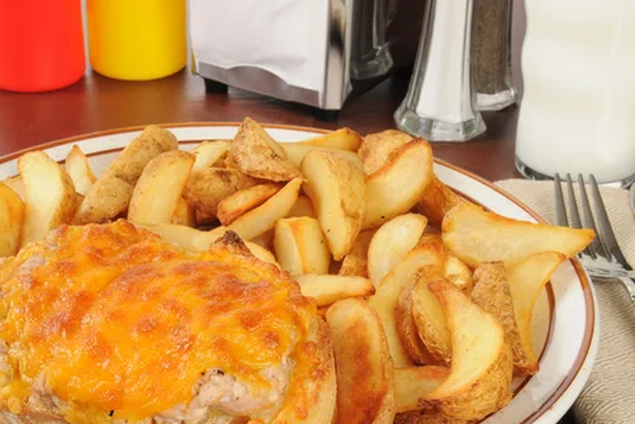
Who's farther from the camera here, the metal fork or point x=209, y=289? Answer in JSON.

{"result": "metal fork"}

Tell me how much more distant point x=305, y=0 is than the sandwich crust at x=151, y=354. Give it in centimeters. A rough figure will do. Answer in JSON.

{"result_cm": 29}

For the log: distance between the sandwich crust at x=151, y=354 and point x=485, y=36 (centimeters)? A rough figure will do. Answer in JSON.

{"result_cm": 42}

